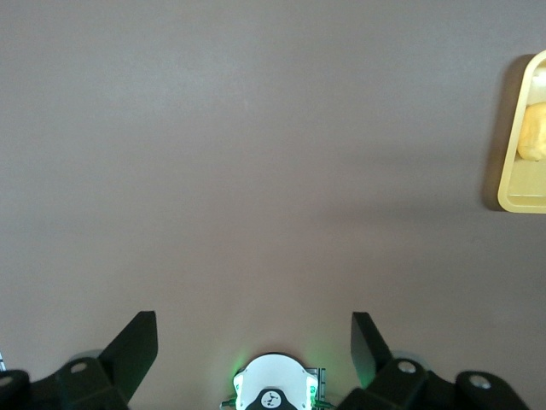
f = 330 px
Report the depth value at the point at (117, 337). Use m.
0.12 metres

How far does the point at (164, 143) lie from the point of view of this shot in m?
0.59 metres

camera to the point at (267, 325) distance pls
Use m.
0.68 metres

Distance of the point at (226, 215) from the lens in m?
0.62 metres

